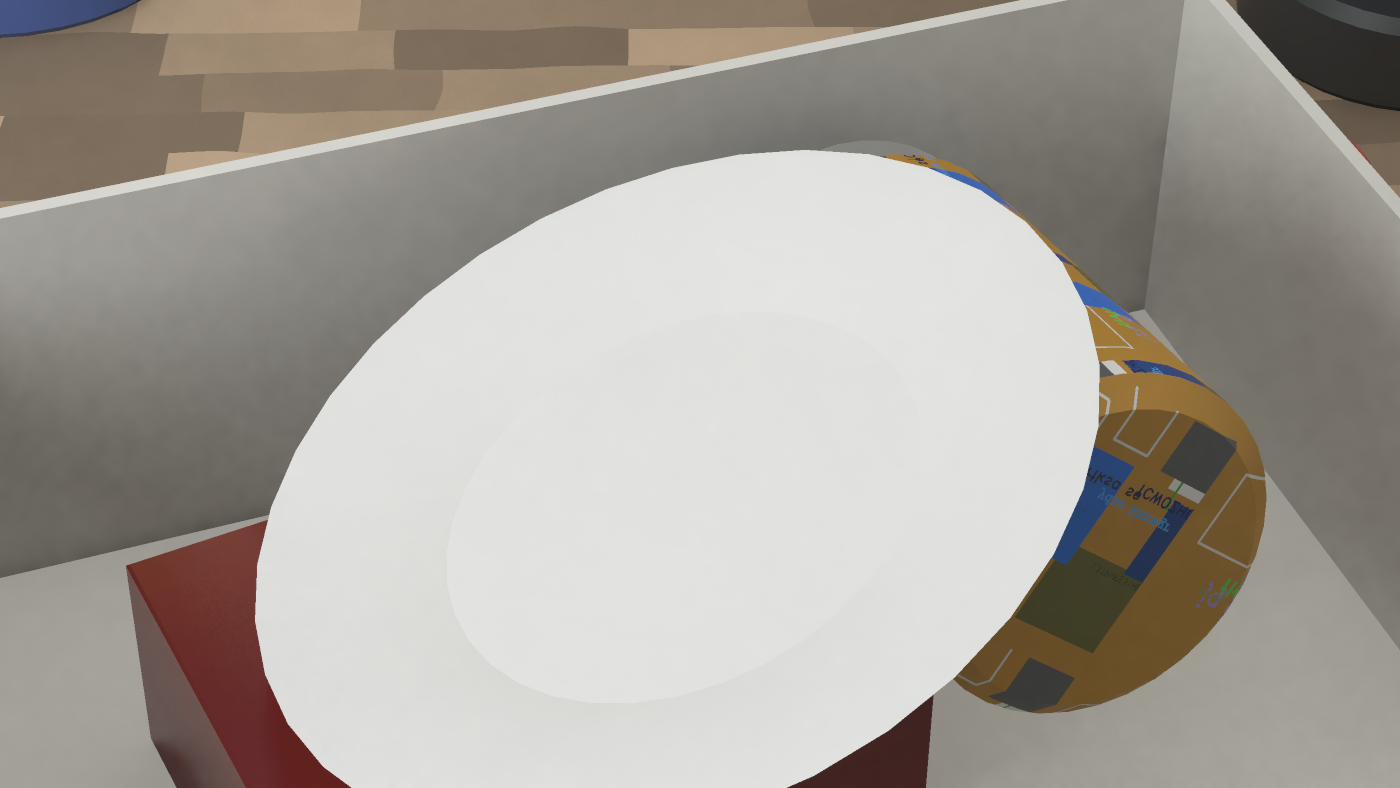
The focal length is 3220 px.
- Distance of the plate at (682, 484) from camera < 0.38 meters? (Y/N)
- N
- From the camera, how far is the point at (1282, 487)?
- 0.890 meters
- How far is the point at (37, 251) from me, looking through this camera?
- 0.798 meters
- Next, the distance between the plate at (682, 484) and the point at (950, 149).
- 0.190 meters
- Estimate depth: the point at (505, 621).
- 0.723 meters
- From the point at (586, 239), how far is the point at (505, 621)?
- 0.112 meters
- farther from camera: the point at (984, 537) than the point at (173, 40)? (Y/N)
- N
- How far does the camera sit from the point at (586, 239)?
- 0.788 meters
